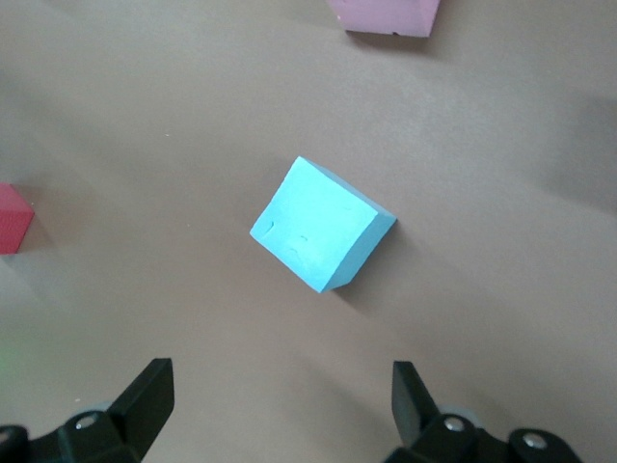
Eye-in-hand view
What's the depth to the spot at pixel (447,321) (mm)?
248mm.
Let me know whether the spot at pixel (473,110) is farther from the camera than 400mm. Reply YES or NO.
NO.
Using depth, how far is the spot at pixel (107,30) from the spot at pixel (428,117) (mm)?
345mm.
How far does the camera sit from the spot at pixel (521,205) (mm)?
234mm.
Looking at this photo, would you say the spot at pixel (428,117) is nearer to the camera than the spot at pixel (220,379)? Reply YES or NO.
YES.
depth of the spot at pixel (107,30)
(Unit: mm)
384mm.
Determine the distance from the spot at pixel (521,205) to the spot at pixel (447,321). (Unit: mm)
88mm.
